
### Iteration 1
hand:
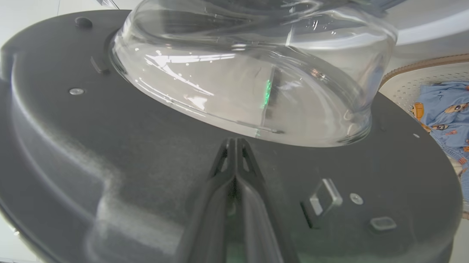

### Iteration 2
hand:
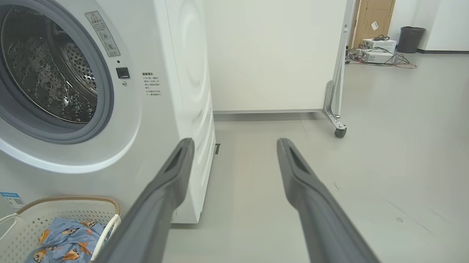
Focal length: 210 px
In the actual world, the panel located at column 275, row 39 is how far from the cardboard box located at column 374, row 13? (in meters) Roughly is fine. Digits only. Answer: 2.37
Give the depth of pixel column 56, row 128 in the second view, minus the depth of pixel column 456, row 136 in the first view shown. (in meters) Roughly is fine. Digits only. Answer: 0.12
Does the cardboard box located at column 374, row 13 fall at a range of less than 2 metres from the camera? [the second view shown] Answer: nope
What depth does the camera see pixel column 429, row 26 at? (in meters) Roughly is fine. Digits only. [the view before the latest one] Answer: 0.30
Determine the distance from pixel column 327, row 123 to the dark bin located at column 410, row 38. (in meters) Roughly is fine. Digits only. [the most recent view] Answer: 2.24
